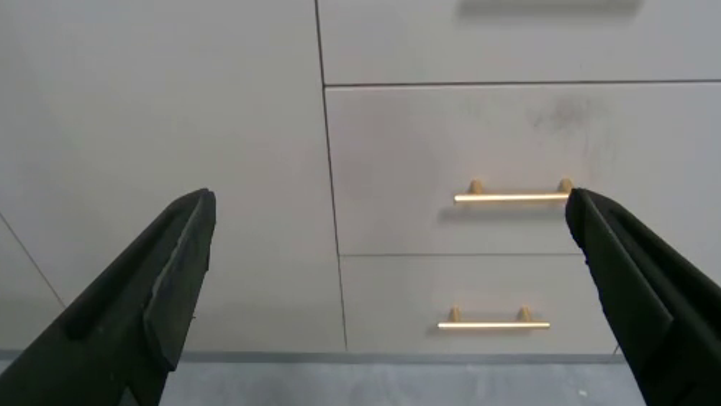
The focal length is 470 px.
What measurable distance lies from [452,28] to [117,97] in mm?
310

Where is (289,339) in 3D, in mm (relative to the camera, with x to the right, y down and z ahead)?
(-106, 204, 701)

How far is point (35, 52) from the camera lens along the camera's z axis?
41.4cm

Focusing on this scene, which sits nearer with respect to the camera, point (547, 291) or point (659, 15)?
point (659, 15)

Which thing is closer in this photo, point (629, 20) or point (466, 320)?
point (629, 20)

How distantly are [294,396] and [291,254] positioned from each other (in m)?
0.296

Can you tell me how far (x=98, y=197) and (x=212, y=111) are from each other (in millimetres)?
191

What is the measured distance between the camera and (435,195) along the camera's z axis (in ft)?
1.656

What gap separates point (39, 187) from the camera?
52.0 centimetres

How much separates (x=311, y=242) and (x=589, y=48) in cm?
34.7

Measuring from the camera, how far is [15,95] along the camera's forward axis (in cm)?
44.3

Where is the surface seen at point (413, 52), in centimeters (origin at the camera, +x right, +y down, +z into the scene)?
(4.5, -12.8, 40.5)

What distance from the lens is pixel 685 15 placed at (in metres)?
0.382

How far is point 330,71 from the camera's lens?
1.367 feet

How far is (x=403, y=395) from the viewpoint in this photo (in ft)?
2.434

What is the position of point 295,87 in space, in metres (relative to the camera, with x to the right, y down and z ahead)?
(-0.059, -0.104, 0.428)

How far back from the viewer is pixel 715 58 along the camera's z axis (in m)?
0.404

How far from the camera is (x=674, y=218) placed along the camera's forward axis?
520 millimetres

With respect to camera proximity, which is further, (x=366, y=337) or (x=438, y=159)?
(x=366, y=337)

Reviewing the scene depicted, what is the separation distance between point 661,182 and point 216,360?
0.691 meters

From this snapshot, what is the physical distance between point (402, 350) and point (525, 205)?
0.317 m
